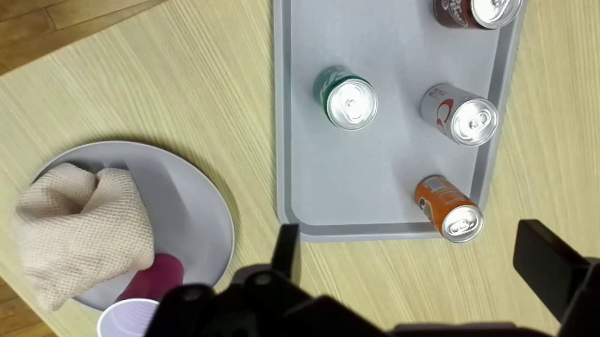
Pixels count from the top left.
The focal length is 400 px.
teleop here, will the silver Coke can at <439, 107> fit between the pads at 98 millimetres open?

yes

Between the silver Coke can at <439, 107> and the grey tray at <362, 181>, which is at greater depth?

The grey tray.

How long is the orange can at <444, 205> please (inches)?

About 4.3 inches, I think.

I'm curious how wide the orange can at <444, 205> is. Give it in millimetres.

It measures about 55 millimetres.

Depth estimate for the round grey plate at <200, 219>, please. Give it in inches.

It's about 21.7 inches away.

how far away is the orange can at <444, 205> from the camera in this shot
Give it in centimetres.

Estimated at 50.1 centimetres.

